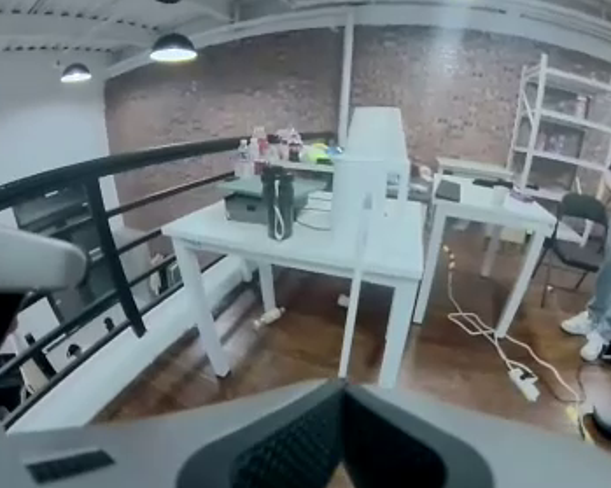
Tell me the distance between the camera and the spot at pixel (361, 361). Roughly is fine.
Depth: 1.2 meters.
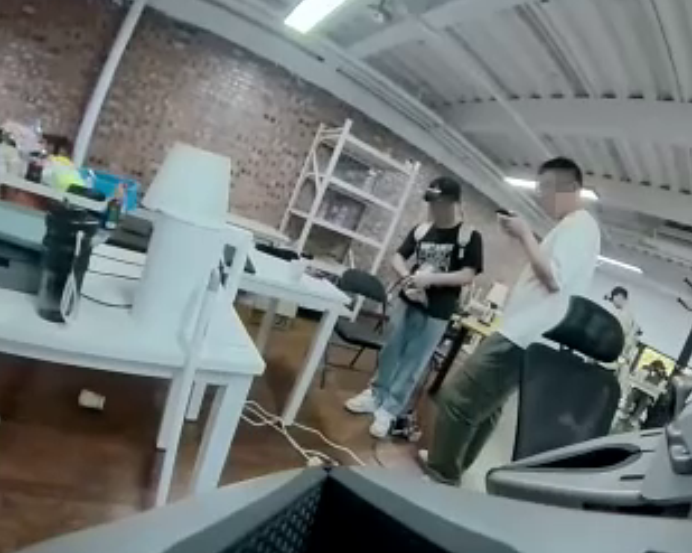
Tell me the distance between the camera and the spot at pixel (357, 280). Roughly is fine.
Depth: 2.6 meters.
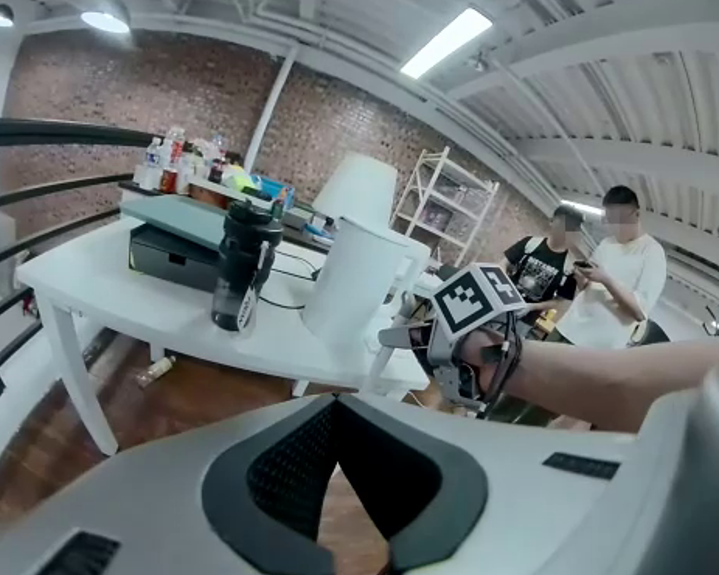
Tell me the distance between the camera and the spot at pixel (269, 106). Roughly is fine.
Depth: 2.2 meters.
